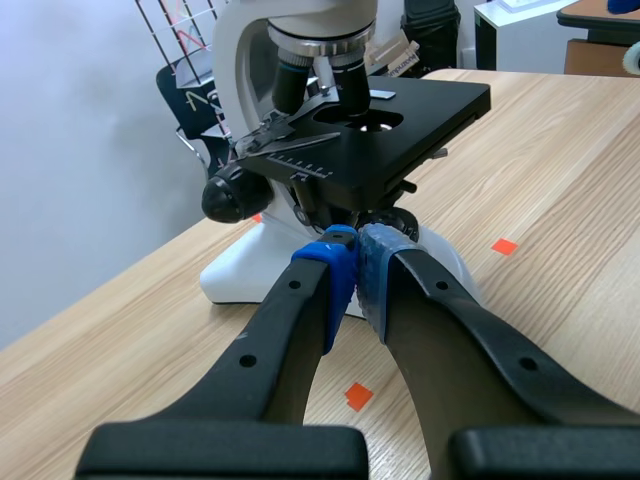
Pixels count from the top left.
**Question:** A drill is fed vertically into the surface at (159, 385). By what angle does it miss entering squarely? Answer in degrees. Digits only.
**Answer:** 0

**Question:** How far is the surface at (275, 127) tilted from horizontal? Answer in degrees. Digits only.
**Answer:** 7

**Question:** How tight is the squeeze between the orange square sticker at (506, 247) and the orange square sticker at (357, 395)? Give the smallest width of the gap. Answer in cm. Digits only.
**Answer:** 19.5

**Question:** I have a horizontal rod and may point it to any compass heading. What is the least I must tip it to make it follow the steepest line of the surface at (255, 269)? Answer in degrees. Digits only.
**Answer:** 29

